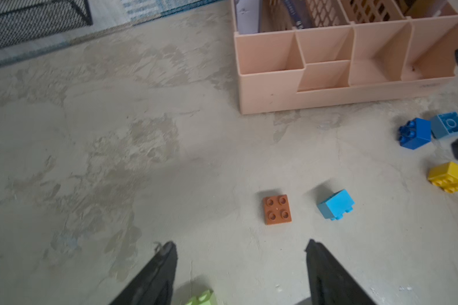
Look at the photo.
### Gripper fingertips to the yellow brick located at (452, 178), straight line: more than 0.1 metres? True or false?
True

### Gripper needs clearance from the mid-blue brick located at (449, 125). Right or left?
left

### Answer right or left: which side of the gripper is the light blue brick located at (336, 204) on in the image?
right

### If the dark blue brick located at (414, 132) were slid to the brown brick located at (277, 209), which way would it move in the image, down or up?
down

